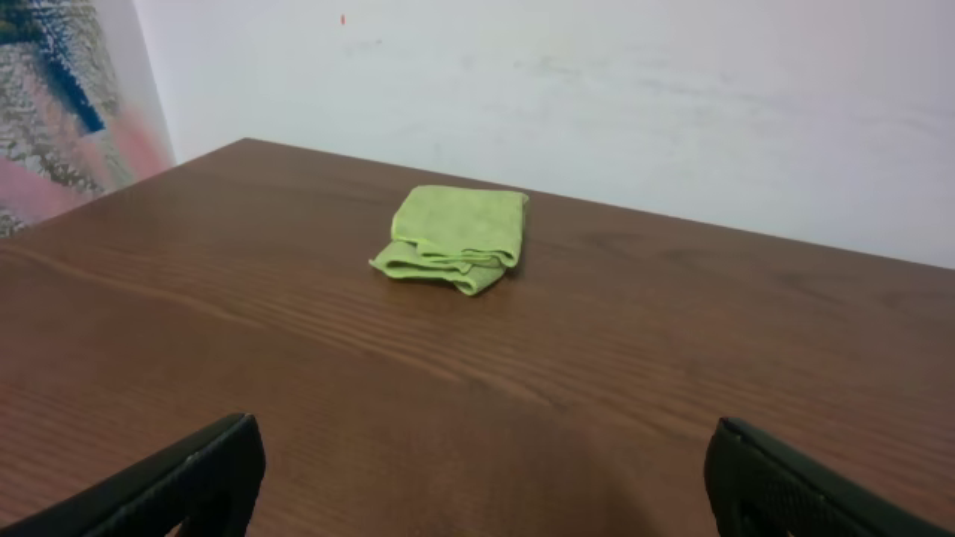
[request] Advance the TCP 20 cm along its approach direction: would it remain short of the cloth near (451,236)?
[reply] yes
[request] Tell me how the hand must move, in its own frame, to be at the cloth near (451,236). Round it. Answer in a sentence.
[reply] It's 3 cm left, 10 cm down and 34 cm forward in the gripper's frame.
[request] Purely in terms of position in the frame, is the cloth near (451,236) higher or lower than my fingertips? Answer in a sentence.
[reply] The cloth near (451,236) is higher in the frame.
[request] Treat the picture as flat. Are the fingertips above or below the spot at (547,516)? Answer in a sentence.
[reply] The fingertips appear above the spot at (547,516) in the picture.
